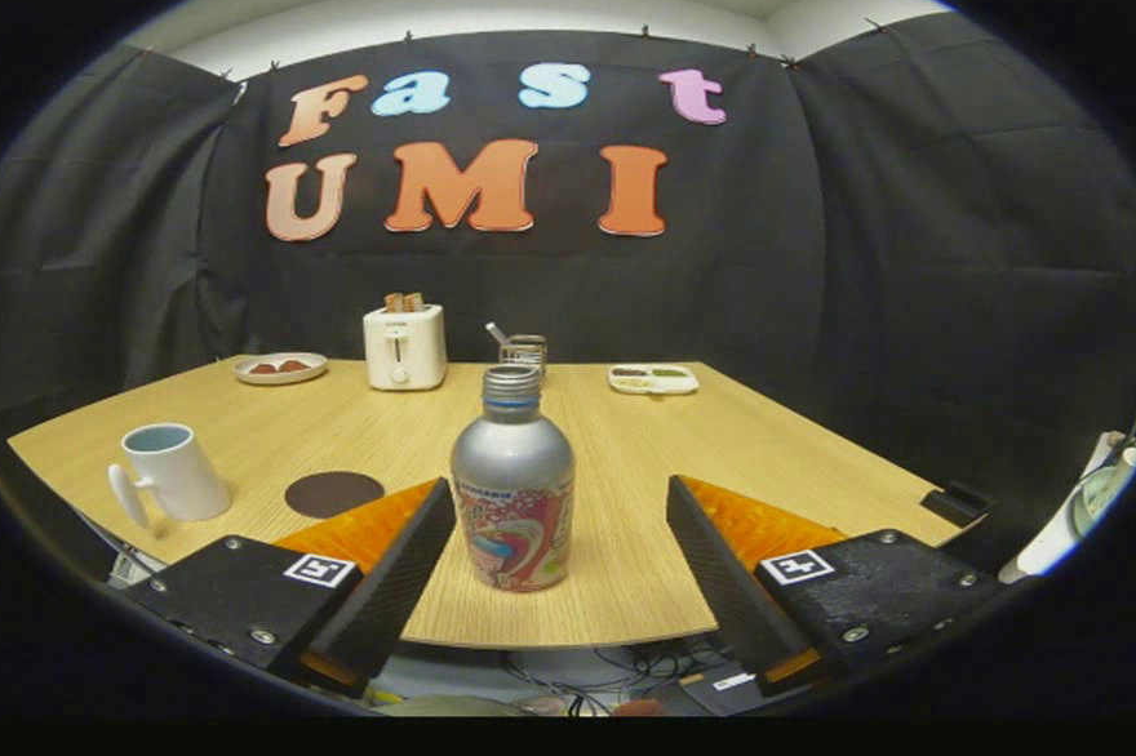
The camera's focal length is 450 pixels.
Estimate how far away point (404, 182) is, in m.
0.92
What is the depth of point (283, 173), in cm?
92.7
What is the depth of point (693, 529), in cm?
10.9
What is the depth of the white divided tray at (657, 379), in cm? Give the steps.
Real size ≈ 14.9 cm
Edges: (607, 379), (697, 379)
Size in pixels = 697 − 607 = 90 px
Distance from the camera = focal length × real size / size in pixels = 450 × 14.9 / 90 = 74.5 cm
